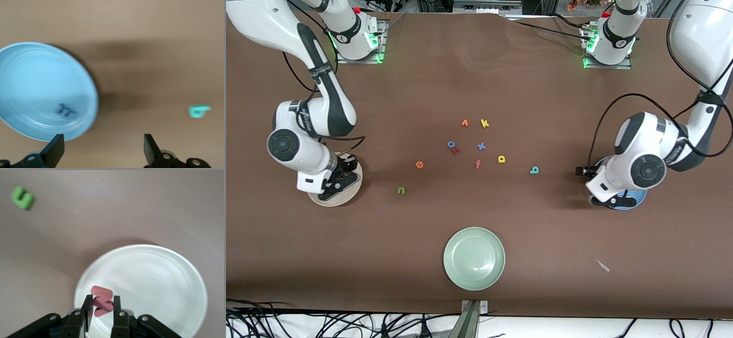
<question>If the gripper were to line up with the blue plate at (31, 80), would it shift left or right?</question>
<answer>To reach the blue plate at (31, 80), the hand has to go left.</answer>
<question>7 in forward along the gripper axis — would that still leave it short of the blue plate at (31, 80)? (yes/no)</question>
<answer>no</answer>
